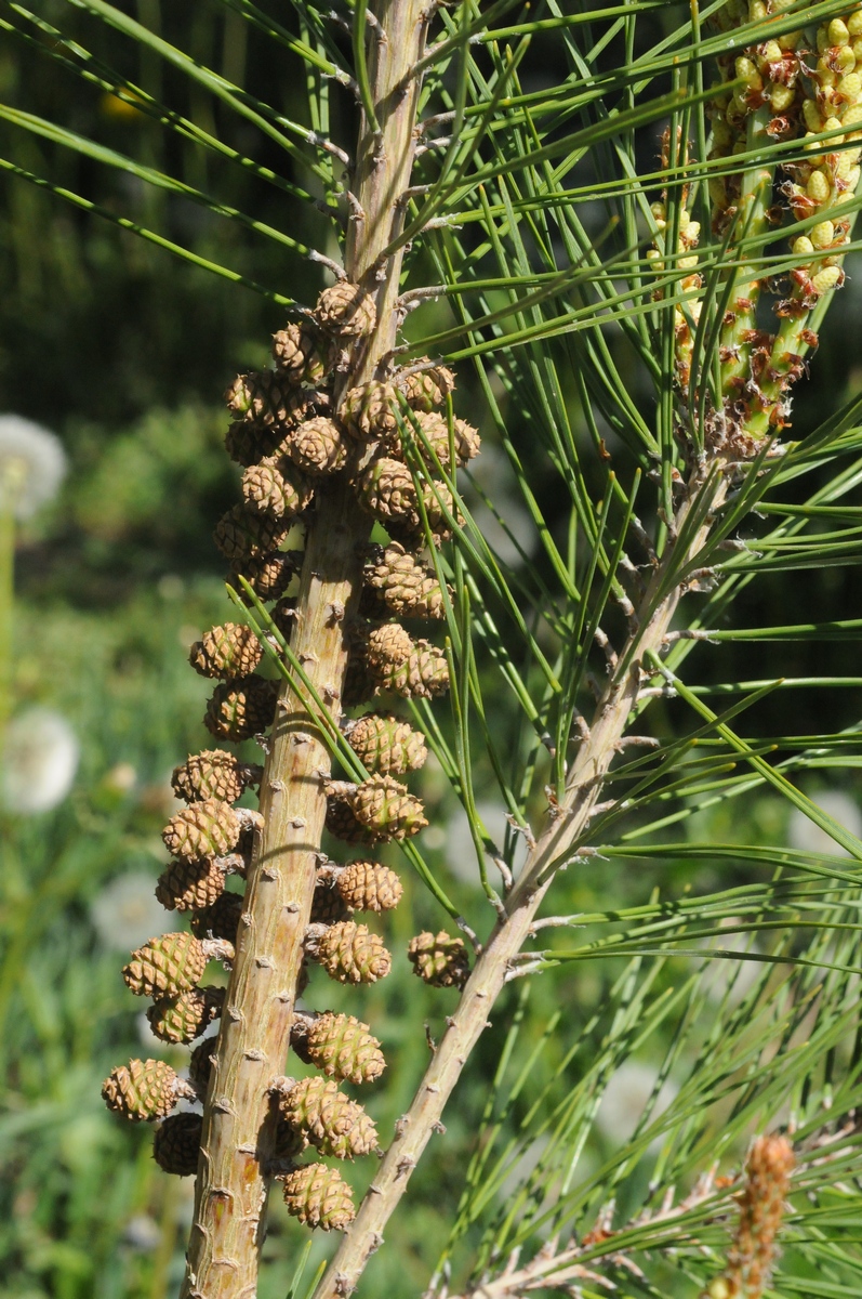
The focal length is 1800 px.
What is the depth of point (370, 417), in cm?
32.6
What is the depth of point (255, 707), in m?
0.357
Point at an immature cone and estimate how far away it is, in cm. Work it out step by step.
Location: (329, 1118)
Endpoints: (287, 1091), (371, 1150)
Span in pixels = √((371 − 287)² + (1150 − 1091)²) = 103 px
Physical span ≈ 1.9 cm
Distance = focal length × physical span / span in pixels = 1800 × 1.9 / 103 = 33.2 cm
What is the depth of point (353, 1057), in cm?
33.7
